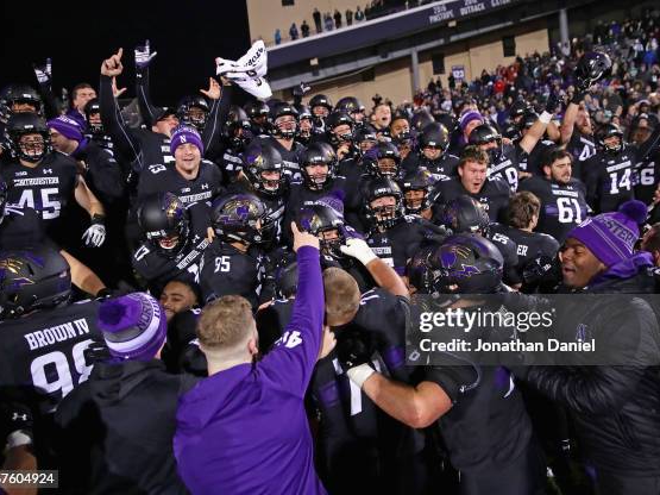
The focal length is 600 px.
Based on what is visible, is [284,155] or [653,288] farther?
[284,155]

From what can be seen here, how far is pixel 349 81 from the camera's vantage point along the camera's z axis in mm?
34705

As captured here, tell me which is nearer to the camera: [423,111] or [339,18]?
[423,111]

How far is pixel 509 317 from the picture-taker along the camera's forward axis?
3067mm

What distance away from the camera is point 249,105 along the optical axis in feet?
32.4

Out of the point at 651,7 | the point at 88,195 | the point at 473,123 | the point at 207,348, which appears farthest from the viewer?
the point at 651,7

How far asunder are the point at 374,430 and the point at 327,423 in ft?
0.94

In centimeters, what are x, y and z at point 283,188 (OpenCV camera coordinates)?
(-45, -58, 589)

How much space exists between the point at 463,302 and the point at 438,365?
392 mm

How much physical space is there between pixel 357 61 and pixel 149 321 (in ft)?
109

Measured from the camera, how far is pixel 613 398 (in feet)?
9.00

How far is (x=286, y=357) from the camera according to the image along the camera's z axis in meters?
2.61

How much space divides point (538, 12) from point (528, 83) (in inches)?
392

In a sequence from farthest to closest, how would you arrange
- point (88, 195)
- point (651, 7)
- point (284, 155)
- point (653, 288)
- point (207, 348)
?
1. point (651, 7)
2. point (284, 155)
3. point (88, 195)
4. point (653, 288)
5. point (207, 348)

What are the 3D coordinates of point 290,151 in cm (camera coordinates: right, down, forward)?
(-48, -118, 740)

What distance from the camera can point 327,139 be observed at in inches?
339

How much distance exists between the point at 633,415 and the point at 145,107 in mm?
7081

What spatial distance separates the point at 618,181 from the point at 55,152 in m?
7.01

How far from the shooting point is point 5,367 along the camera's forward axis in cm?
307

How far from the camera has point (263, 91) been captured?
23.0ft

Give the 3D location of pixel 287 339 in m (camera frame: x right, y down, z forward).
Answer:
(-0.19, 0.41, 2.69)

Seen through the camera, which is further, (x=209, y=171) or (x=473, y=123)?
(x=473, y=123)

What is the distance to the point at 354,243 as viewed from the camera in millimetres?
4060
